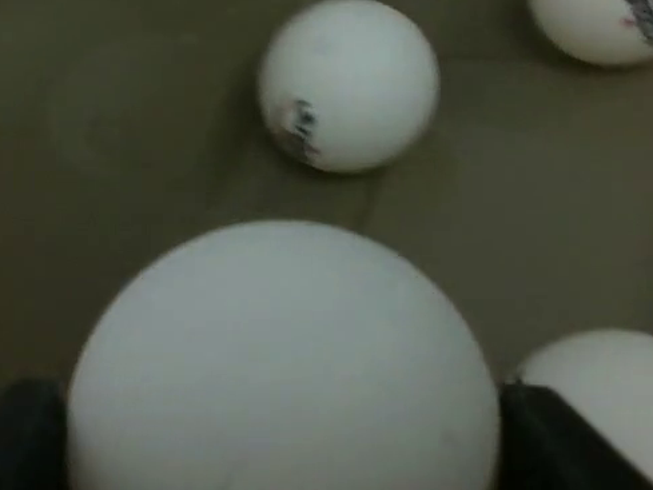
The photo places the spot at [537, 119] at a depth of 29.2 cm.
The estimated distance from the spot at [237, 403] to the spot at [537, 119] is 20.1 cm.
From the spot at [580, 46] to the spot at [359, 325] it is 18.4 cm.
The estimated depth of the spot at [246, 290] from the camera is 11.1 cm.
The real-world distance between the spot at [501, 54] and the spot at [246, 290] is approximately 21.0 cm.
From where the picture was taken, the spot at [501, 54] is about 30.8 cm away.
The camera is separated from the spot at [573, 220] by 26.8 cm.
